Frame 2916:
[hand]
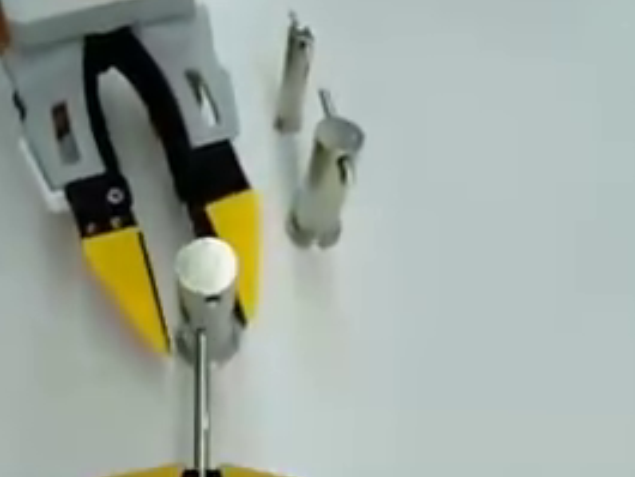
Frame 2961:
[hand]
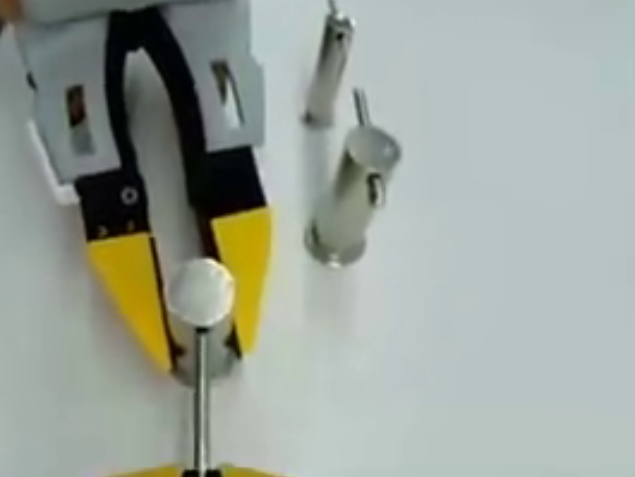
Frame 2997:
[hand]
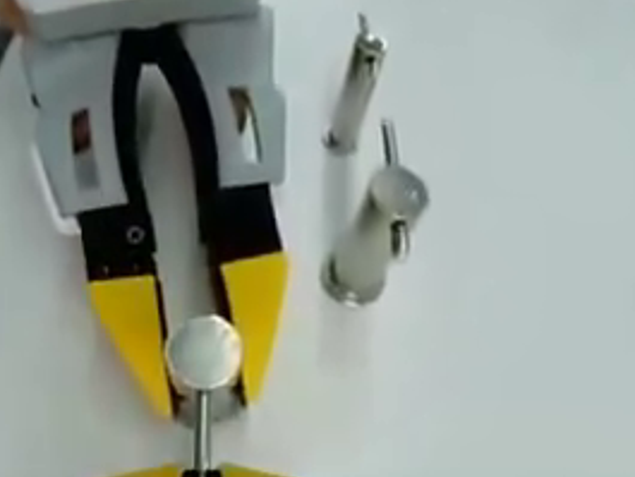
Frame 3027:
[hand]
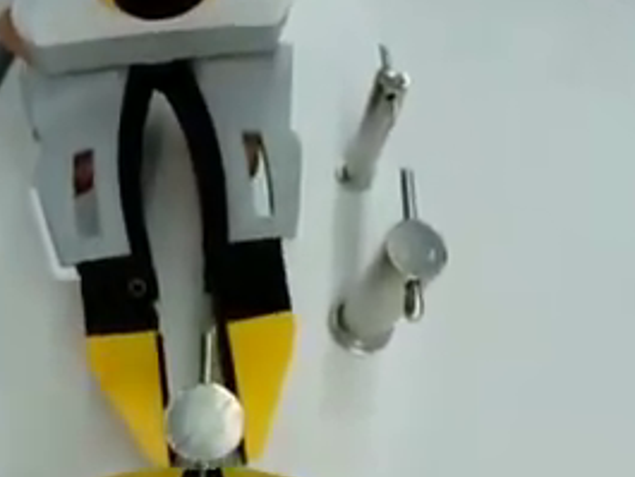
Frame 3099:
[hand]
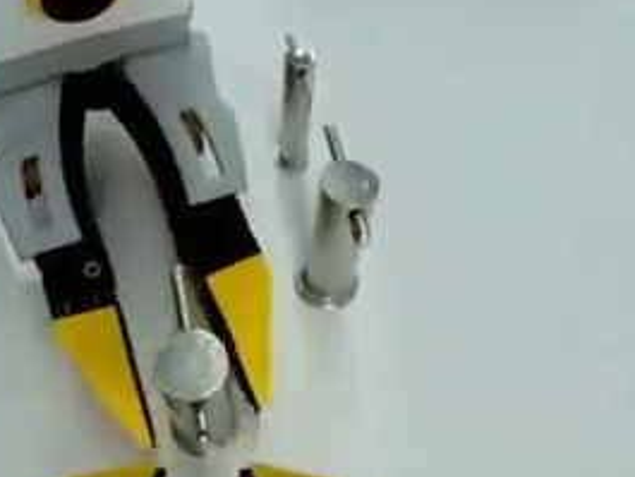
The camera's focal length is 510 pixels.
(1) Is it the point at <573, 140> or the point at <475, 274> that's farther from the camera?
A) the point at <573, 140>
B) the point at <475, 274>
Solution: A
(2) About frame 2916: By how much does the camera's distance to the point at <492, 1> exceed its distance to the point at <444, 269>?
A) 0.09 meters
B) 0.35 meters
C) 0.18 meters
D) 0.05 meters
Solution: C
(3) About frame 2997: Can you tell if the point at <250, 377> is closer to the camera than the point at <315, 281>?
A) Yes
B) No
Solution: A
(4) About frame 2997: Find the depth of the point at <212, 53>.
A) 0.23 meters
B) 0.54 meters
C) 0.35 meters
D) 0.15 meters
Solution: D
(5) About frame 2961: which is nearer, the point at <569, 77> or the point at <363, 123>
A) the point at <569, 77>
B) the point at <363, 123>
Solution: B
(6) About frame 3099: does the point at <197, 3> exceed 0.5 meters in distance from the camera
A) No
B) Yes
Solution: A
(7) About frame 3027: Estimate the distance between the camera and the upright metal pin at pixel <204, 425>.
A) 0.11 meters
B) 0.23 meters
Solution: A
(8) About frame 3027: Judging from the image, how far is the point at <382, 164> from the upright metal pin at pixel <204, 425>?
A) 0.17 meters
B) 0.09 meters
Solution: A
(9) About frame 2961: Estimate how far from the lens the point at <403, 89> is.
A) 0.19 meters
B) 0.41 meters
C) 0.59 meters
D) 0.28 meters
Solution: D
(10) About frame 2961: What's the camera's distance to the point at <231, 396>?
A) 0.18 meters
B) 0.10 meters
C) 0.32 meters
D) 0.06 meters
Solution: A
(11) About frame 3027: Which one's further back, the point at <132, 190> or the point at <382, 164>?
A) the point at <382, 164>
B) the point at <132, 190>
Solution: A
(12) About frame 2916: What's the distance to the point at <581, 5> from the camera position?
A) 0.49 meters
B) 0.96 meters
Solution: A
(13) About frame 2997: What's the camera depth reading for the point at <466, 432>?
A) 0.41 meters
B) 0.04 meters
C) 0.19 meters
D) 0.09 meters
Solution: C
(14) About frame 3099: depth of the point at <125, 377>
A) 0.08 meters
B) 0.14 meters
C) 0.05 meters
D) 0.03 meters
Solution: B
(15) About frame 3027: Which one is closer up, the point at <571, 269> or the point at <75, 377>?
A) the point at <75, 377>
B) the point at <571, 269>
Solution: A
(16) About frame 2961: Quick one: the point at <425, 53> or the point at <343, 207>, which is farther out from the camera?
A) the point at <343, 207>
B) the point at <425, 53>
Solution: B
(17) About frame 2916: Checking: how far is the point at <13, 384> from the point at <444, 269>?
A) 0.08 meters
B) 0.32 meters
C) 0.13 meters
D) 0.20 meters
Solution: D
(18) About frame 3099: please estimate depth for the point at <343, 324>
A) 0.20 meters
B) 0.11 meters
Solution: A
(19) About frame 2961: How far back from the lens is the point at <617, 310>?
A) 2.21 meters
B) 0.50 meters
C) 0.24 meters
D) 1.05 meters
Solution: C
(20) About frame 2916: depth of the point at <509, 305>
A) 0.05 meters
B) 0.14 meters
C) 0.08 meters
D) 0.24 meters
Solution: D
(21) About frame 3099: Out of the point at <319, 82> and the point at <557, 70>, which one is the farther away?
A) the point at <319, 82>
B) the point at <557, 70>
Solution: B
